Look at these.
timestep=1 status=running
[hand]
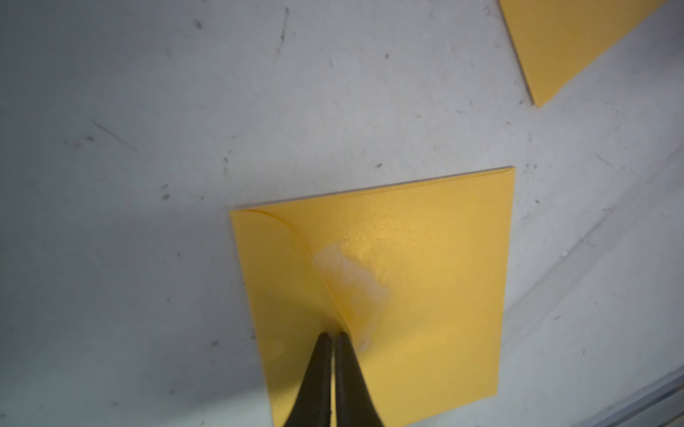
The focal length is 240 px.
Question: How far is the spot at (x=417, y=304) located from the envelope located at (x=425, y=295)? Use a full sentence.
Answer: A string stretched from the spot at (x=417, y=304) to the envelope located at (x=425, y=295) would measure 0.5 centimetres.

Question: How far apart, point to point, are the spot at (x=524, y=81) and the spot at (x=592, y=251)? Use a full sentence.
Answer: The straight-line distance between the spot at (x=524, y=81) and the spot at (x=592, y=251) is 8.2 centimetres.

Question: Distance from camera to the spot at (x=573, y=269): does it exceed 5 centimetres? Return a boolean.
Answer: True

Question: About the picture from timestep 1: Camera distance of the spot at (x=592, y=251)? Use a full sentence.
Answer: Looking through the camera, the spot at (x=592, y=251) is about 10.7 centimetres away.

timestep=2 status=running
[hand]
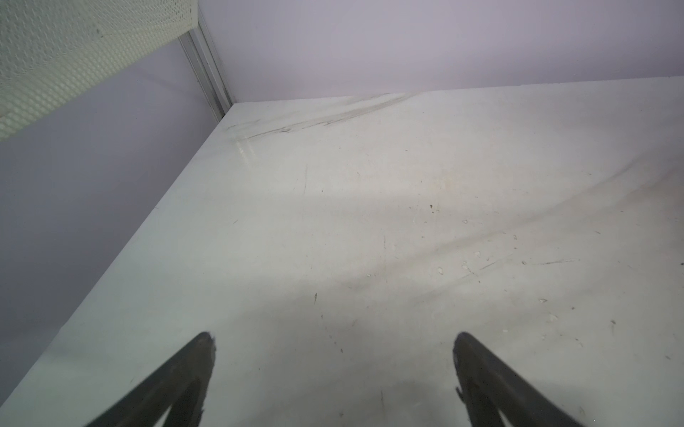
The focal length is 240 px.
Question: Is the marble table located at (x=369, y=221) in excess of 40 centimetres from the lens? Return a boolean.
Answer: False

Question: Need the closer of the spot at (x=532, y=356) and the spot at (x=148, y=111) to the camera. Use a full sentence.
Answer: Depth-wise, of the spot at (x=532, y=356) and the spot at (x=148, y=111), the nearer is the spot at (x=532, y=356).

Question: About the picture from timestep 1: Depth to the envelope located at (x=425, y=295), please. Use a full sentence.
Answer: The picture puts the envelope located at (x=425, y=295) at a depth of 9.5 centimetres.

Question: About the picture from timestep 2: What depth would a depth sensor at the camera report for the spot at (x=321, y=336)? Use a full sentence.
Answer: The distance between the lens and the spot at (x=321, y=336) is 16.5 centimetres.

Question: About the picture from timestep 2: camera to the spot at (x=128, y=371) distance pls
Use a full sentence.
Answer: The depth of the spot at (x=128, y=371) is 16.7 centimetres.

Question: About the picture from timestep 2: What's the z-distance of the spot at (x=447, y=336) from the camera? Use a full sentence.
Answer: The spot at (x=447, y=336) has a depth from the camera of 15.4 centimetres.

